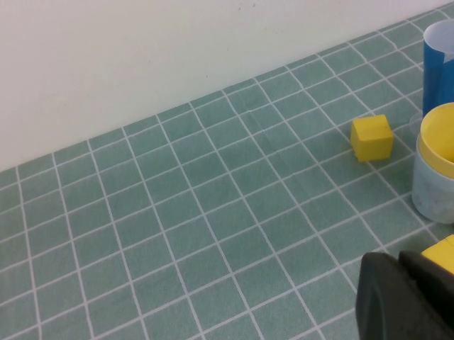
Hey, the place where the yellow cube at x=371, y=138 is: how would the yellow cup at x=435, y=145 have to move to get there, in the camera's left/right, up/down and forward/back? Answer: left: 0.041 metres, then up: 0.012 metres, then forward: 0.057 metres
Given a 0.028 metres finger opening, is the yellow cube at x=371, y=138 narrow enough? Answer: no
